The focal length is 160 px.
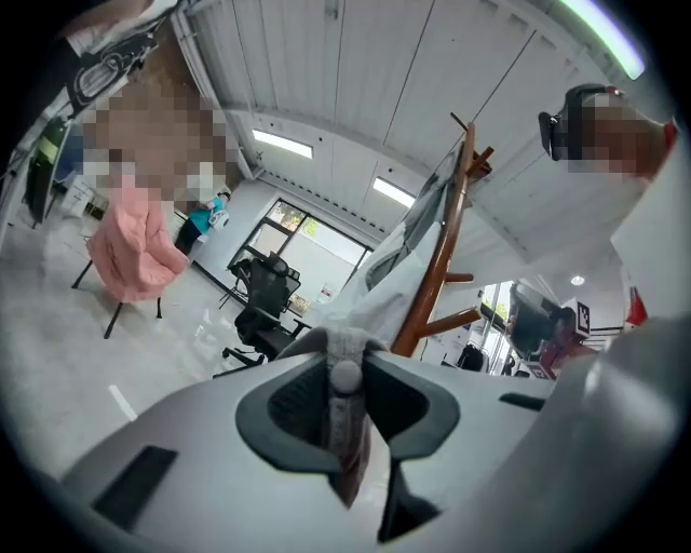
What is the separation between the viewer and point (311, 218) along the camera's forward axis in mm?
3780

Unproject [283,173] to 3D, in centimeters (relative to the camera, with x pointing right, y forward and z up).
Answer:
(-148.8, 340.0, 243.2)

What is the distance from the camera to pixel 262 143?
2610 mm

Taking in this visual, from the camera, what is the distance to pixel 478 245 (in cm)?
231.3

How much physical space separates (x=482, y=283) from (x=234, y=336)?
5.248 m

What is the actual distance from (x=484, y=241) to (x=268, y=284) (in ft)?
10.336

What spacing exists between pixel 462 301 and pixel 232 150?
21.535ft

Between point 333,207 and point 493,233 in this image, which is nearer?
point 493,233

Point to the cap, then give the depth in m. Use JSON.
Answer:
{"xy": [346, 403], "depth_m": 0.082}

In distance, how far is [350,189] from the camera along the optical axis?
9.626 ft

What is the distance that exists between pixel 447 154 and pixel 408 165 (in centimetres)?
49.3

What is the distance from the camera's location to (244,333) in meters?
1.132

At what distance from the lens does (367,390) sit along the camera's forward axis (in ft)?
0.275

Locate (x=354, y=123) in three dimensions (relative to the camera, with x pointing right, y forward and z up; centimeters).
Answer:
(11.9, 165.3, 195.3)

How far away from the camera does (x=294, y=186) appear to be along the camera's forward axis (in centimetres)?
363.8

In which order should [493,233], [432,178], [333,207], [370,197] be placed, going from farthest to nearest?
[333,207] → [370,197] → [493,233] → [432,178]

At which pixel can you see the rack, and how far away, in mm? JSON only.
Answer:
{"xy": [437, 262], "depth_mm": 250}

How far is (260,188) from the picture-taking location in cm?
358.4

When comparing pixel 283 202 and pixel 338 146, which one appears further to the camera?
pixel 283 202
